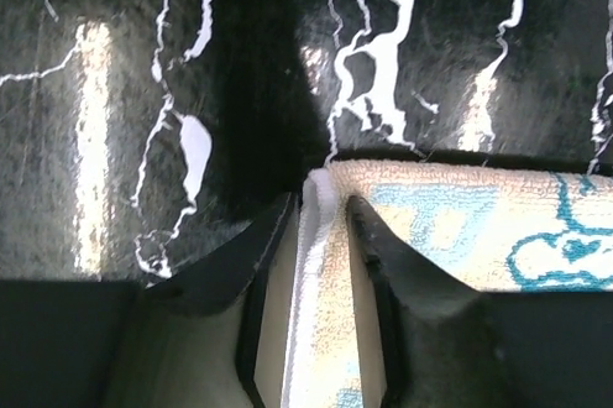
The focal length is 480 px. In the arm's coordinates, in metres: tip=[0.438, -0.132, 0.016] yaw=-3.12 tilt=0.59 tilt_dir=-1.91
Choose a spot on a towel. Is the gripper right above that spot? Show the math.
Towel: pixel (502, 229)
Spot straight below the gripper: (320, 210)
Gap right in the image ~ 0.062 m
Gap up in the image ~ -0.010 m
Image right, in the arm's axes = (cos(yaw), sin(yaw)) = (cos(-3.12), sin(-3.12)) = (-1.000, -0.022)
Image up, in the arm's axes = (-sin(yaw), cos(yaw)) = (0.022, -1.000)
Move = gap right * image right + gap up * image up = 0.062 * (-1.000, -0.022) + (-0.010) * (0.022, -1.000) = (-0.062, 0.009) m
Target = tip + move = (0.438, -0.132) + (-0.062, 0.009) = (0.376, -0.123) m
Distance to move = sqrt((-0.062)**2 + 0.009**2) = 0.063 m
Lined up (within 0.02 m)? 0.063 >= 0.02, so no
